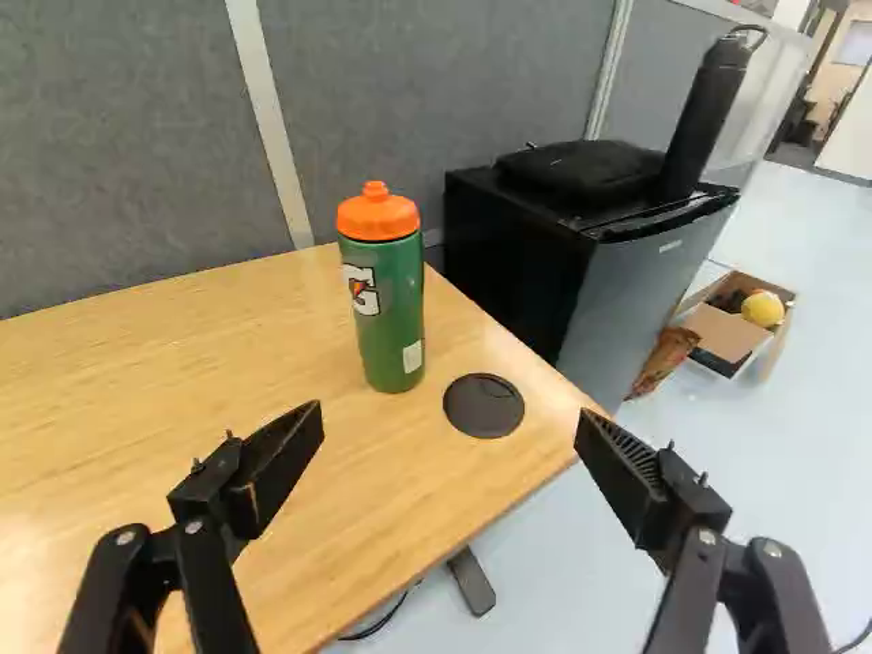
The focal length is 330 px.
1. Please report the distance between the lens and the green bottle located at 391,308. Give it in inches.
11.7 in.
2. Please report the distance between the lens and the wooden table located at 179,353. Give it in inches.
16.3 in.
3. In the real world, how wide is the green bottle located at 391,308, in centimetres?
Looks like 6.6 cm.
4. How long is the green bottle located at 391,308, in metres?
It comes to about 0.215 m.
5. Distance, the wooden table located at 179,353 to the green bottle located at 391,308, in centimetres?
approx 31.8 cm
